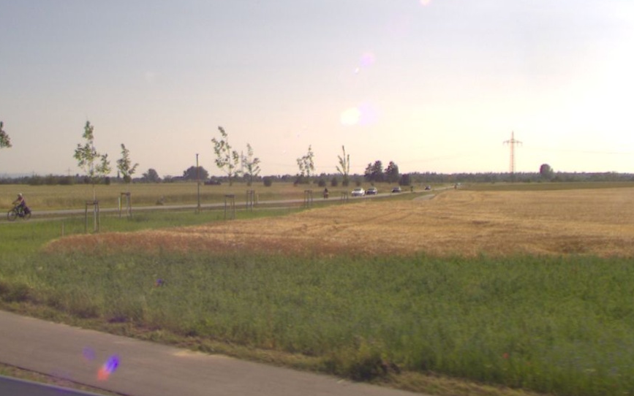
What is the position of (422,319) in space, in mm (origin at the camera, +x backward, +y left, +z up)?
(-14769, -2062, -2346)

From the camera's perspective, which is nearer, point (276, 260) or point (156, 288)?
point (156, 288)

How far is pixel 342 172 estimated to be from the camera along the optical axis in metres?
78.4

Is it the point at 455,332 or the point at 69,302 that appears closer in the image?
the point at 455,332

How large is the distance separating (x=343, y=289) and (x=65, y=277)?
786cm

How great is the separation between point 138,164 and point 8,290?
2994 cm

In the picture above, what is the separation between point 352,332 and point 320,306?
3.45m

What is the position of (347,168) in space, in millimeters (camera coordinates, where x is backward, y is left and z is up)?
(-78326, -3082, 3079)

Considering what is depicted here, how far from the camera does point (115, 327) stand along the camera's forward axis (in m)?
15.2

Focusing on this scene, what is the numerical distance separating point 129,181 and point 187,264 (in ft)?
85.2

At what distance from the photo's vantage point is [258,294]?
18.9 meters

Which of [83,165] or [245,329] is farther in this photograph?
[83,165]

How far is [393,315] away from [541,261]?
12887 mm

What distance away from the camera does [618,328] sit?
1615cm

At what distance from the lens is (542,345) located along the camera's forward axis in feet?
44.7

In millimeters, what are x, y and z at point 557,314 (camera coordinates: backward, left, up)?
(-17695, -5553, -2631)

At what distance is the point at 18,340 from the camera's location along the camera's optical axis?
44.9 ft

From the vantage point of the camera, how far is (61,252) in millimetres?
24389

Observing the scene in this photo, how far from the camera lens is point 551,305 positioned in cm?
1910

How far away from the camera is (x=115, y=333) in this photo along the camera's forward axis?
1480 cm

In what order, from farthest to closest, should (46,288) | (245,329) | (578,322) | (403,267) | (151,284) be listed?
(403,267) > (151,284) > (46,288) > (578,322) > (245,329)

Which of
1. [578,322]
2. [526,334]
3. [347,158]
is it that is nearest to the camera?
[526,334]

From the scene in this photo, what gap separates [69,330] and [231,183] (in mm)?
35691
